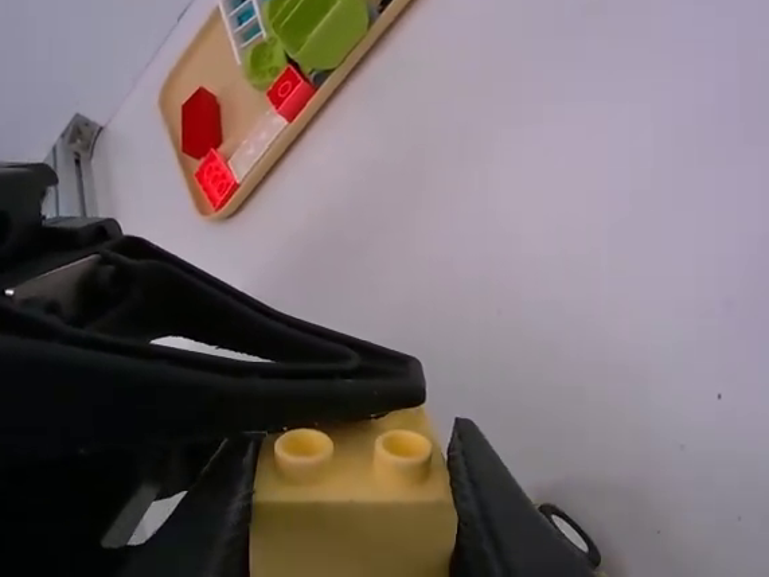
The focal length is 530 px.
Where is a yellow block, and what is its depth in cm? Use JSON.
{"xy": [352, 531], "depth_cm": 7.8}
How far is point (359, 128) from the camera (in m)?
0.366
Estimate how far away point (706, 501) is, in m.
0.181
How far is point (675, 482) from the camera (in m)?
0.189
